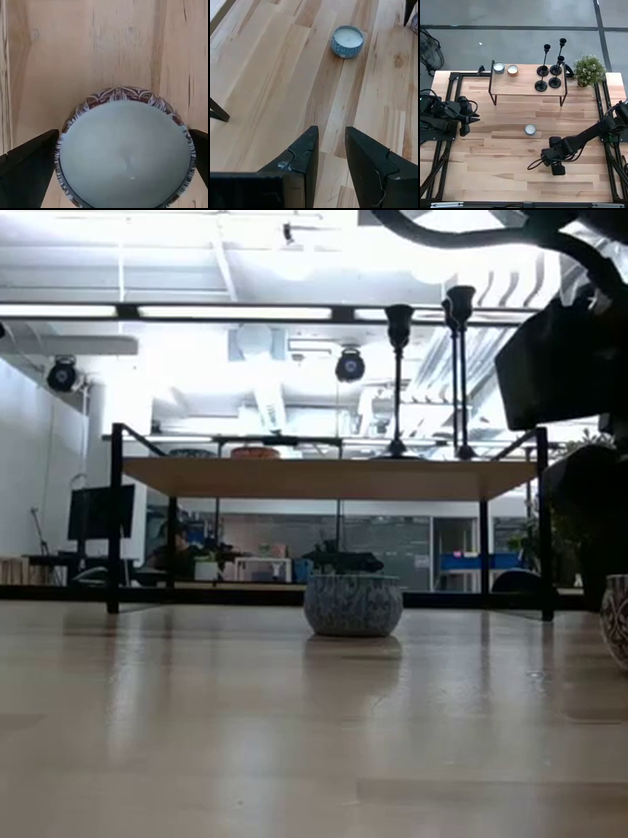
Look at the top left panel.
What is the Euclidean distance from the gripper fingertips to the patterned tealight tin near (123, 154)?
2.1 centimetres

